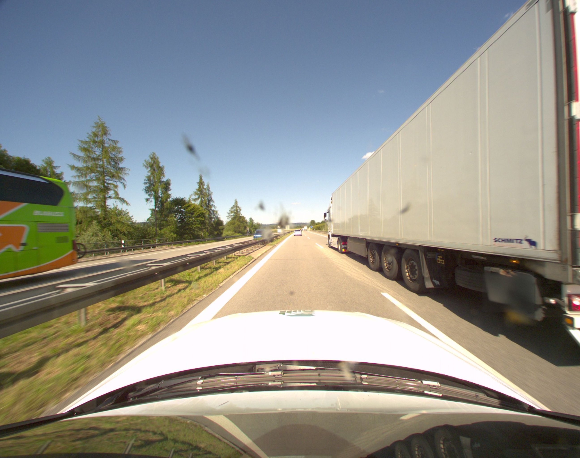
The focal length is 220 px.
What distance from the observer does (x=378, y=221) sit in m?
6.85

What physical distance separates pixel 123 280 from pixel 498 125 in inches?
240

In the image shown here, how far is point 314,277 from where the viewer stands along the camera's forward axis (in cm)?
668

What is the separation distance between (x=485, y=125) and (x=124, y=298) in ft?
23.3

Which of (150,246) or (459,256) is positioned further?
(150,246)

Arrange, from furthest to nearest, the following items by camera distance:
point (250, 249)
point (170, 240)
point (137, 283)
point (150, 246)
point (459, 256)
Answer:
point (170, 240) → point (150, 246) → point (250, 249) → point (137, 283) → point (459, 256)

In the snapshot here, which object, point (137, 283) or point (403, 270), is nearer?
point (137, 283)

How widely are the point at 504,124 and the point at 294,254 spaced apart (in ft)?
35.6

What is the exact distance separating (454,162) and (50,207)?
13032 mm

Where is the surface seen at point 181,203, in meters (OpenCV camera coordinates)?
(-18.17, -3.92, 35.01)

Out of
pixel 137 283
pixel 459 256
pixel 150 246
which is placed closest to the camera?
pixel 459 256

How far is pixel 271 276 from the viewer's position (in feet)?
22.8

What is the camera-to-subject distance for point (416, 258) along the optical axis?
16.6ft

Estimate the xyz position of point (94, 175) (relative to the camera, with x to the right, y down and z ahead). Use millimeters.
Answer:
(-22388, -5777, 24293)

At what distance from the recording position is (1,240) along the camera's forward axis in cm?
699

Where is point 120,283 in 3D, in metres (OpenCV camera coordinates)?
(-3.04, 0.96, 3.80)

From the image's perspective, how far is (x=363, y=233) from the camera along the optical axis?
331 inches

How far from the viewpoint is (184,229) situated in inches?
1548

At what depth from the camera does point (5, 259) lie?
7.06m

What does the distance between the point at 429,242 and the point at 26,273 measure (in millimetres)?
12621

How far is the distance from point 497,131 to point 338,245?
11.1 meters

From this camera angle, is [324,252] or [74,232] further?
[324,252]

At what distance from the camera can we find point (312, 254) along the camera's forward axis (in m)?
12.5
